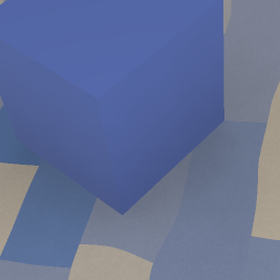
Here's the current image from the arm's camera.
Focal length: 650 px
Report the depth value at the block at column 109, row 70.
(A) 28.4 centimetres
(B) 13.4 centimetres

B

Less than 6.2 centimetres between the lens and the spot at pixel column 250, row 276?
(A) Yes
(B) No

B

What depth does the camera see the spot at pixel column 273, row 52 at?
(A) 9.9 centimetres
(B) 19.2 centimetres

B

